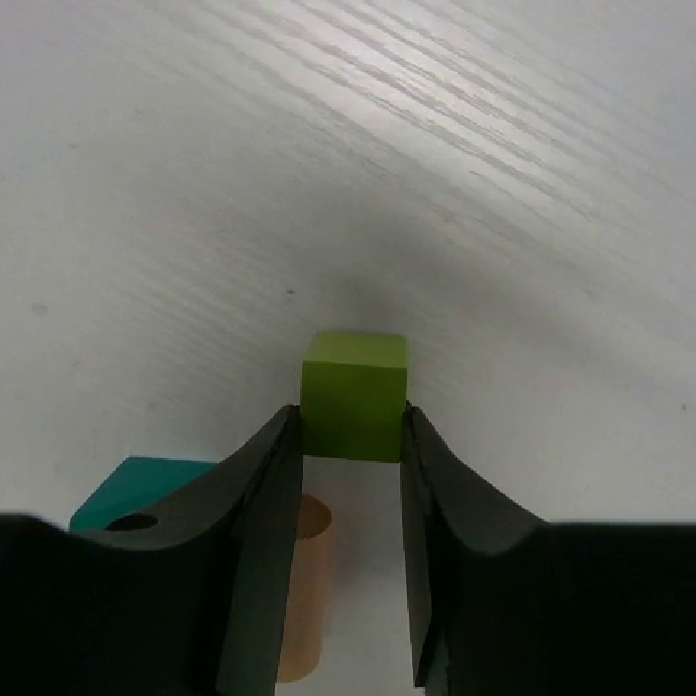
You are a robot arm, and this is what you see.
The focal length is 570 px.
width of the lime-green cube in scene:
24 millimeters
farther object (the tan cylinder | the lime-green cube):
The tan cylinder
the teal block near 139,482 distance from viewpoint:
158 millimeters
